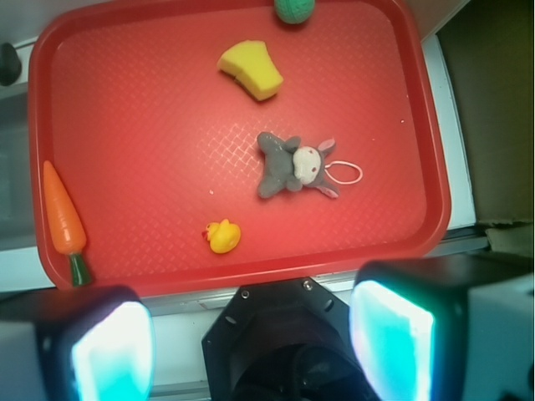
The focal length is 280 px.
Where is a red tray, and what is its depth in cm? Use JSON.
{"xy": [422, 125], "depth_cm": 27.7}
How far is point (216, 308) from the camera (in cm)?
27.4
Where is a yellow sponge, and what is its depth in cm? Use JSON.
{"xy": [250, 68], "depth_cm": 25.4}
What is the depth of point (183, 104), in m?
0.279
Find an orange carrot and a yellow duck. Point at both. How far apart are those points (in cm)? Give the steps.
Orange carrot: at (63, 219), depth ≈ 25.1 cm
Yellow duck: at (223, 236), depth ≈ 25.1 cm
Gap in the image plane ≈ 15.3 cm
Depth gap = 25.1 − 25.1 = 0.0 cm
Straight-line distance = √(gap in the image plane² + depth gap²) = √(15.3² + 0.0²) = 15.3 cm
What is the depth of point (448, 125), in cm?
29.8
